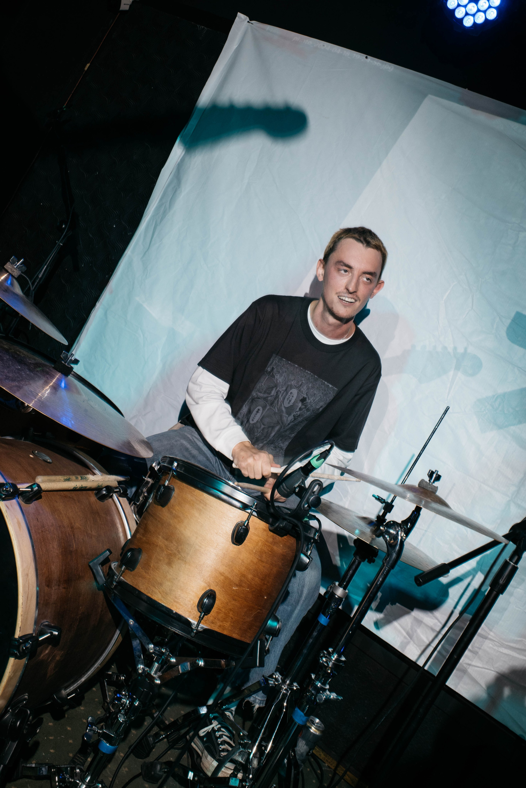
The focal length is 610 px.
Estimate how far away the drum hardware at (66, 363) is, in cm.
126.0
